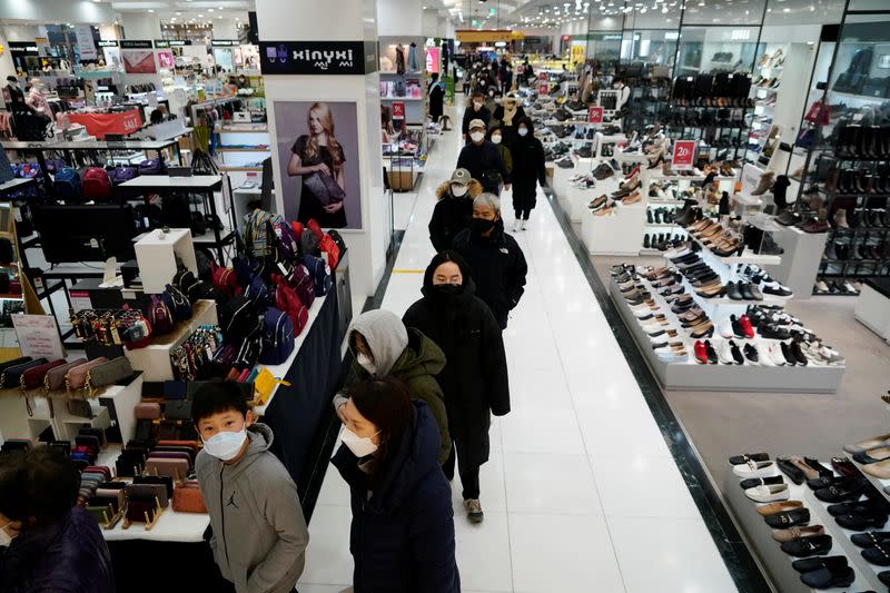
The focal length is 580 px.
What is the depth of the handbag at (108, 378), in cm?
299.0
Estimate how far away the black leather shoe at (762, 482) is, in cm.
370.3
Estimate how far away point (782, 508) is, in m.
3.51
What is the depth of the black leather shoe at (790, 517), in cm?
340.6
